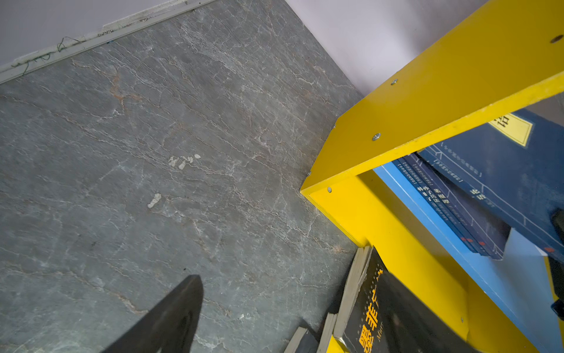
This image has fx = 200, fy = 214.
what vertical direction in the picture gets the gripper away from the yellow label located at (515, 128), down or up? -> Down.
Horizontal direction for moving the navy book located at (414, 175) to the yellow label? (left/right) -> Right.
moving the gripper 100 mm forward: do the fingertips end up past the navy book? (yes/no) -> No.
